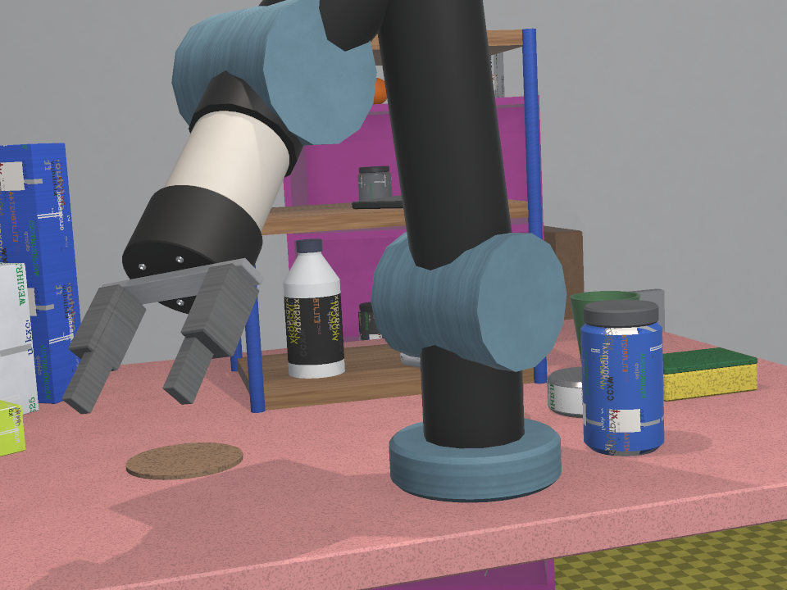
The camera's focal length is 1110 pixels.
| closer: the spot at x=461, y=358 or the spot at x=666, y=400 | the spot at x=461, y=358 |
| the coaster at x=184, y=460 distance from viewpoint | 0.976 metres |
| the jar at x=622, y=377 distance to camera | 0.921 metres |
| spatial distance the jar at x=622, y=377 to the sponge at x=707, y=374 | 0.241 metres |
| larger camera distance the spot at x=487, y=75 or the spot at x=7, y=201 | the spot at x=7, y=201 |
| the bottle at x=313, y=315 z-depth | 1.229 metres |
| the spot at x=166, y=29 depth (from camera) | 4.599 metres |
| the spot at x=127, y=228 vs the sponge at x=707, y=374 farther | the spot at x=127, y=228 |
